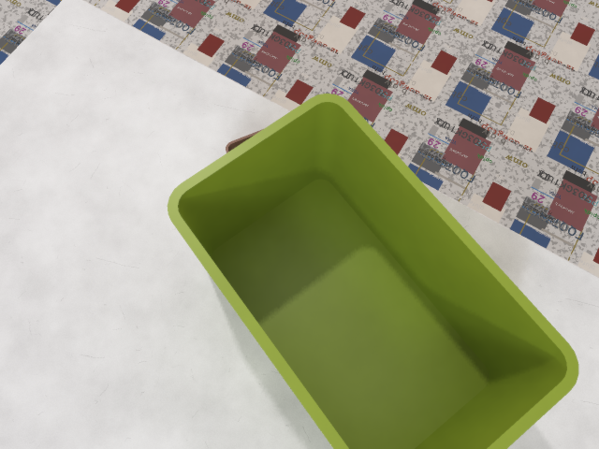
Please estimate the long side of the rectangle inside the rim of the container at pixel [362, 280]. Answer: Around 9.3 inches.
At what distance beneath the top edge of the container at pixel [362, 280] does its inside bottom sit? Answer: Around 5.3 inches.
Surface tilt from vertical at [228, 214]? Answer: Around 0°.
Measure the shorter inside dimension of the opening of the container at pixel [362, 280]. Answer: Around 5.4 inches.
